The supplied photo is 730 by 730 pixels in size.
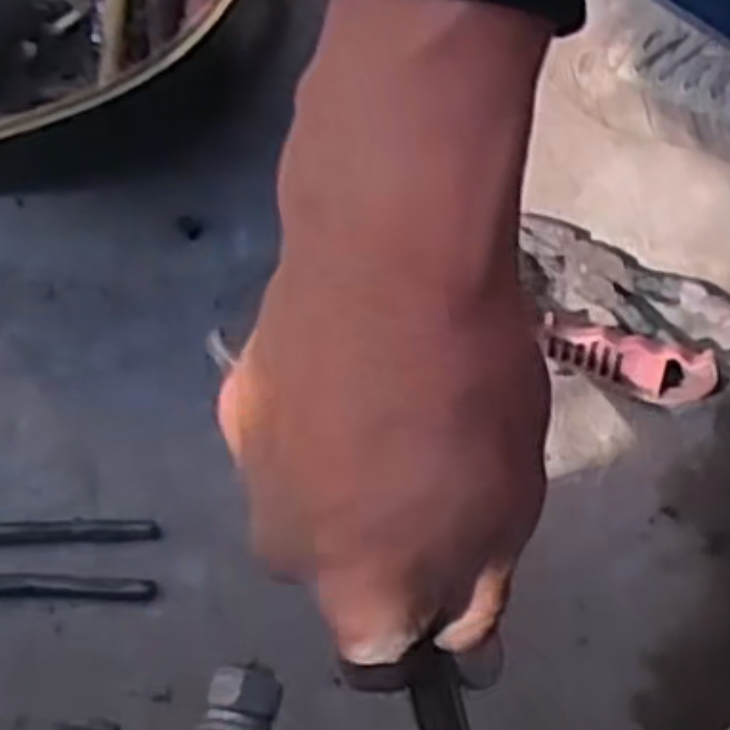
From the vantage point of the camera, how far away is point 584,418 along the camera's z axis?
631 mm

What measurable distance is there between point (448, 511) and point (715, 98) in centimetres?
41.9

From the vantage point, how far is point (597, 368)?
0.62 meters

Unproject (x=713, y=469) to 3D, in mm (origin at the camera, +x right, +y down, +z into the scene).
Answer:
(188, 57, 614)

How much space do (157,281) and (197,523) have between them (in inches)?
5.69

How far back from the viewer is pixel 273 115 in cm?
65.6

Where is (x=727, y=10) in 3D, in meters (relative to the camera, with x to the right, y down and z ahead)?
(0.166, -0.163, 0.511)

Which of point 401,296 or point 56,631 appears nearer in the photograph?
point 401,296

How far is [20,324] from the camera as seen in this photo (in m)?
0.68

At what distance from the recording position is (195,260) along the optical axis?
676 mm

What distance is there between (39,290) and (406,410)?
0.47m

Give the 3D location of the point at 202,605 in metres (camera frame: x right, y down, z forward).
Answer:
(-0.083, 0.124, 0.616)

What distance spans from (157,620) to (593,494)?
0.781 ft

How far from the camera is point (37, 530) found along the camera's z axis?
63.7cm

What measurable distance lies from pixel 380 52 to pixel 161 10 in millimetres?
483

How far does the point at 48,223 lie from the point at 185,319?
0.11 meters

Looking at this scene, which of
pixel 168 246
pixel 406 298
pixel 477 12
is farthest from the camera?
pixel 168 246

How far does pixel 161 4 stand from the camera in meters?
0.69

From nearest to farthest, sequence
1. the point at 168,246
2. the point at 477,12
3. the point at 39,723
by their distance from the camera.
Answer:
the point at 477,12
the point at 39,723
the point at 168,246

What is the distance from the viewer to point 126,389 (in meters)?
0.67

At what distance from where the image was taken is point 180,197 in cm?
68.6

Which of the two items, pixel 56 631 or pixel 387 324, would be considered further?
pixel 56 631

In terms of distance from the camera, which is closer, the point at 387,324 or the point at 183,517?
the point at 387,324
